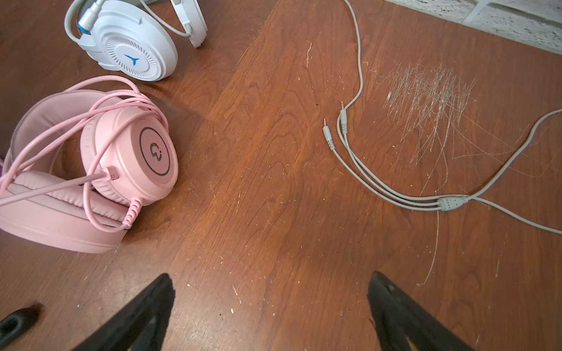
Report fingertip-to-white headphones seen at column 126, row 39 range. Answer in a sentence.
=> The white headphones seen at column 126, row 39 lie roughly 12.0in from the fingertips.
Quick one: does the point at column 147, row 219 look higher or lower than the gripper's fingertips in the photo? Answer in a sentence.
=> In the photo, the point at column 147, row 219 appears higher than the gripper's fingertips.
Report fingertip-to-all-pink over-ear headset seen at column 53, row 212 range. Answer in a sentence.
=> The all-pink over-ear headset seen at column 53, row 212 lies roughly 7.5in from the fingertips.
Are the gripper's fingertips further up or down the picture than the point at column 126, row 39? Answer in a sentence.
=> The gripper's fingertips are further down in the picture.
